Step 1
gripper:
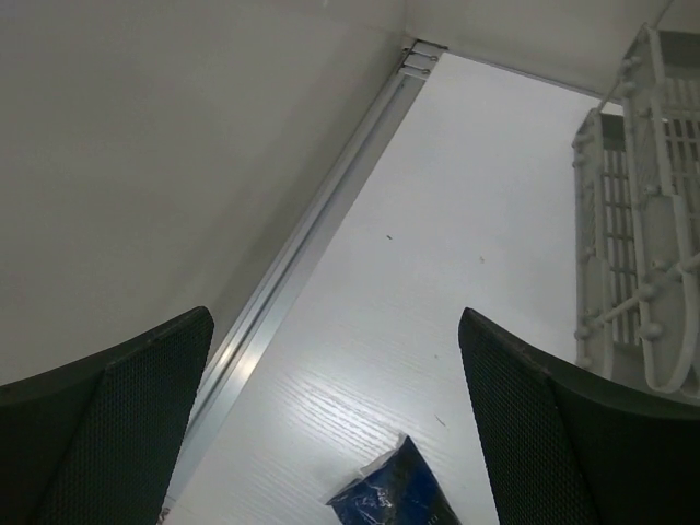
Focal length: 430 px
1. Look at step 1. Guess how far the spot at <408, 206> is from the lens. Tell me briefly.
Maybe 48.4 centimetres.
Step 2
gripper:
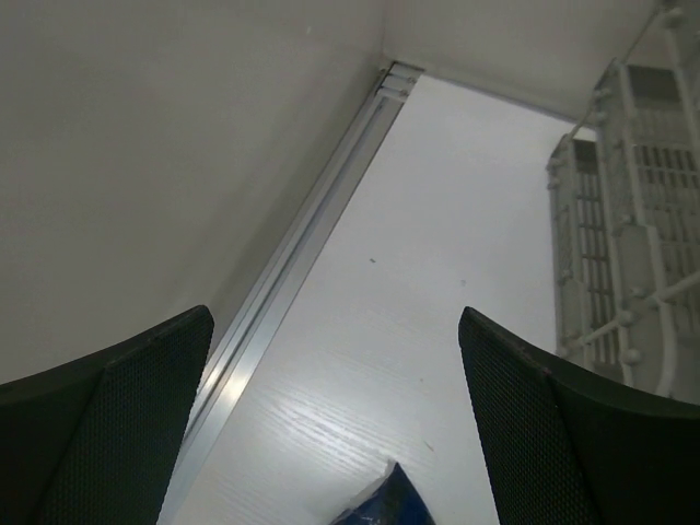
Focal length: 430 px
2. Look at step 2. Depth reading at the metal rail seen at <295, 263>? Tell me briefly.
47.9 centimetres from the camera.
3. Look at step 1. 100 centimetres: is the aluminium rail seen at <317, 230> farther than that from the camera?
No
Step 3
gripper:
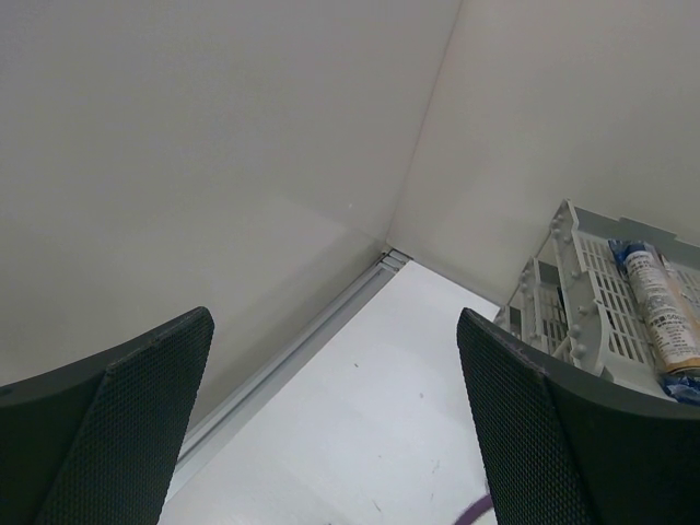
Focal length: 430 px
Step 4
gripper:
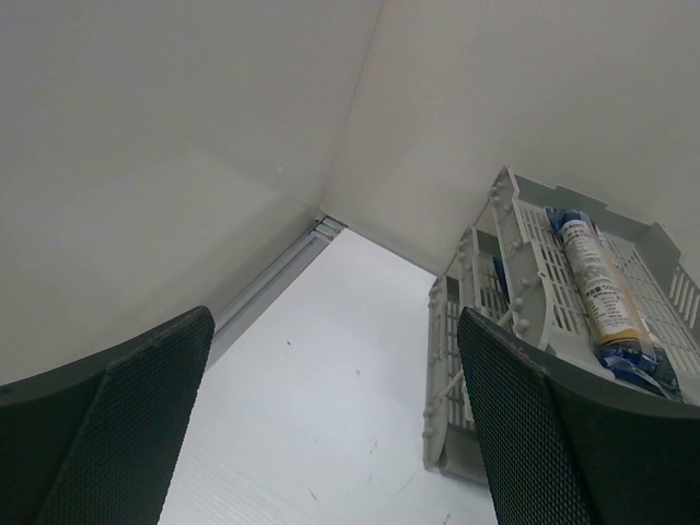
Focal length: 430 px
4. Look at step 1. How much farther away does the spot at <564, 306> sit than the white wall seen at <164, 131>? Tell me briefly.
It's 14.1 centimetres farther away.
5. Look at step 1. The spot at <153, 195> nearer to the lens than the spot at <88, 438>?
No
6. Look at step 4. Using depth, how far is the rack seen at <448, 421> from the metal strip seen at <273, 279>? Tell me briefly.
That's roughly 33.8 centimetres.
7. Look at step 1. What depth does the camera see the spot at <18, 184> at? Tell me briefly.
Roughly 21.1 centimetres.
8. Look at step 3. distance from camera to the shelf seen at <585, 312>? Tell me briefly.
The depth is 41.6 centimetres.
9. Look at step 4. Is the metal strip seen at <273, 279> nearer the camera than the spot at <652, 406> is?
No
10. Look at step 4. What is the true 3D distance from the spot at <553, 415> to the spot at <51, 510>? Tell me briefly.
It's about 9.0 centimetres.
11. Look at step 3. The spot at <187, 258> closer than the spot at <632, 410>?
No
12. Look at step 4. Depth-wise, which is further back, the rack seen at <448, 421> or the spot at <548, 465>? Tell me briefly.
The farther one is the rack seen at <448, 421>.
